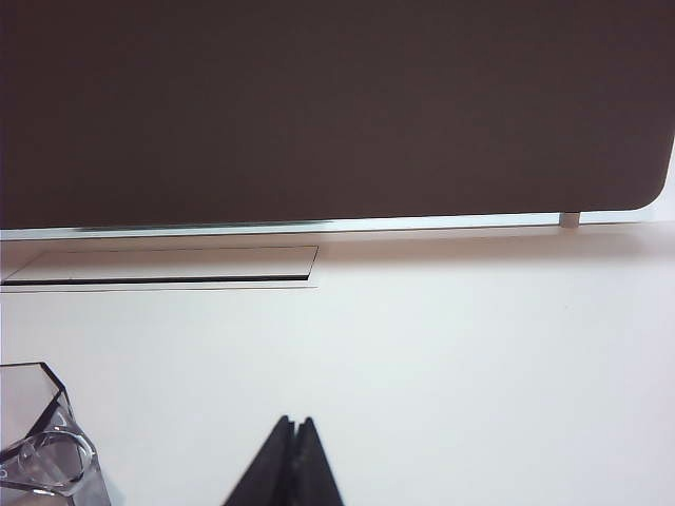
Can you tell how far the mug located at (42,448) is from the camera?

20.1 cm, roughly.

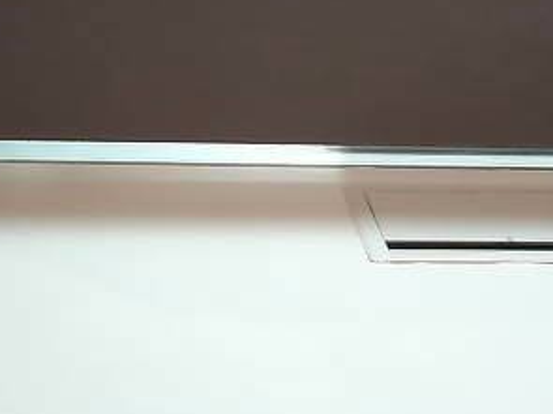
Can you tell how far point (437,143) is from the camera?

66.4 cm, roughly.

